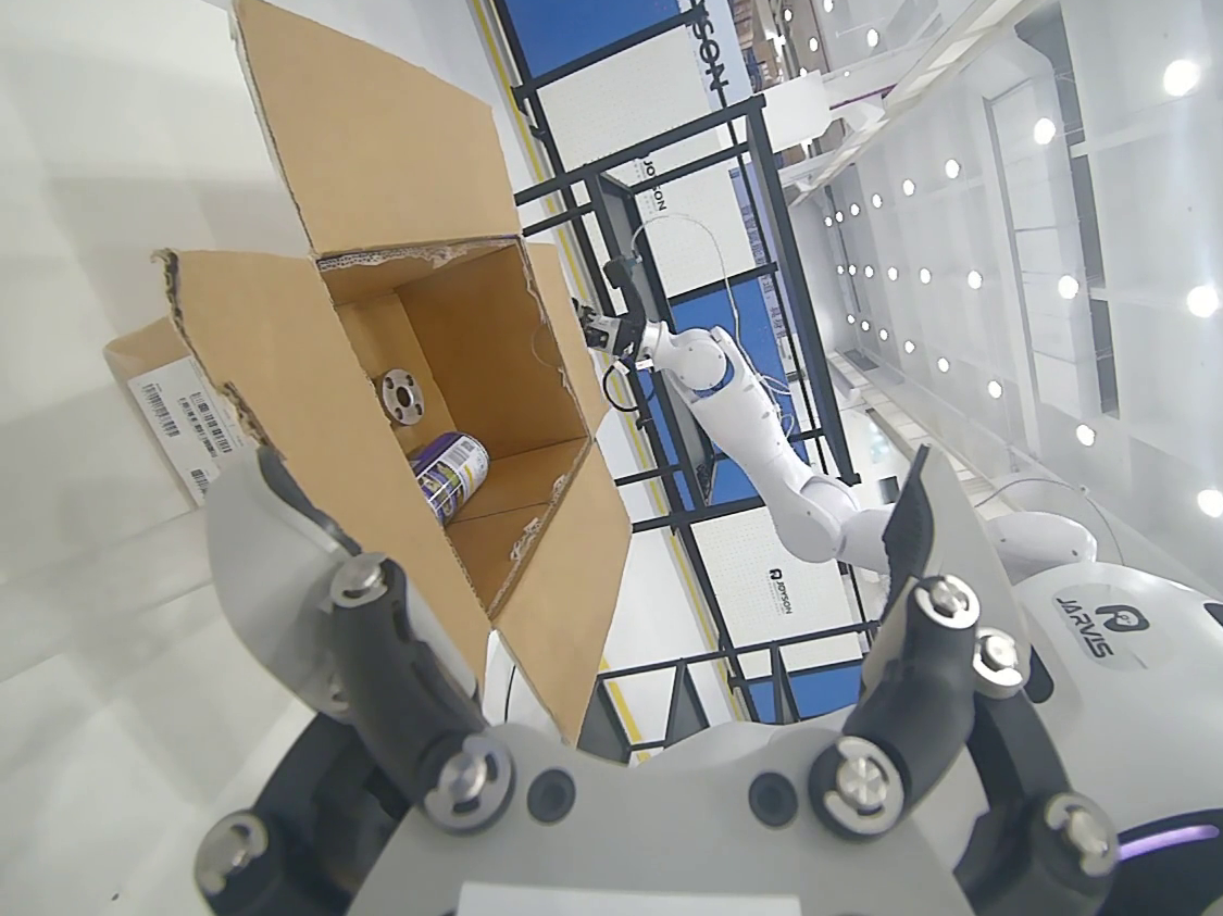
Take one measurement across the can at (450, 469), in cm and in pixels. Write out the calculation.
True size ≈ 6.3 cm
Endpoints: (430, 442), (470, 496)
Apparent size = √((470 - 430)² + (496 - 442)²) = 67 px
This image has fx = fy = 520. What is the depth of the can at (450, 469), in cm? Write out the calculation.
Depth = focal length × true size / apparent size = 520 × 6.3 / 67 = 48.9 cm
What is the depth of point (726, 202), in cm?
300.2
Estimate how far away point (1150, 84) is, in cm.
334.4
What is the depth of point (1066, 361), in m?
4.53
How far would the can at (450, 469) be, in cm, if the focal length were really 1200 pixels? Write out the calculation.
Depth = focal length × true size / apparent size = 1200 × 6.3 / 67 = 112.8 cm
